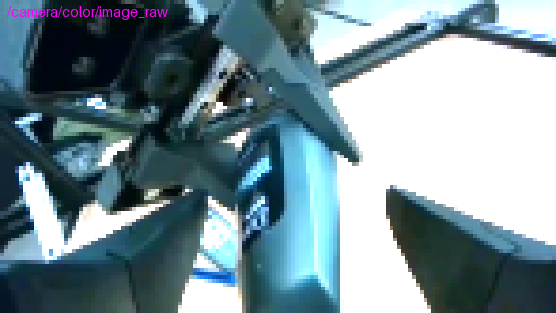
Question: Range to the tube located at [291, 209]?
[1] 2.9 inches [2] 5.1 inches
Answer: 1

